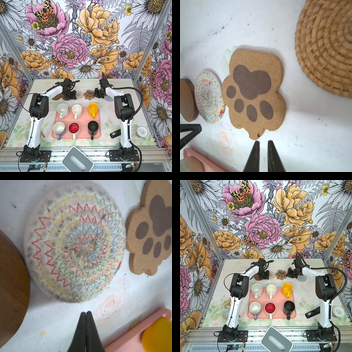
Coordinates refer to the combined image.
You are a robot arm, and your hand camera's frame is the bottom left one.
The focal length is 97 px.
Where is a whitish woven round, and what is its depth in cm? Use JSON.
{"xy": [74, 245], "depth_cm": 8.7}
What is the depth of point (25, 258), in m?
0.073
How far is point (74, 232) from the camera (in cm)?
8.4
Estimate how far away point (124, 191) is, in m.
0.106
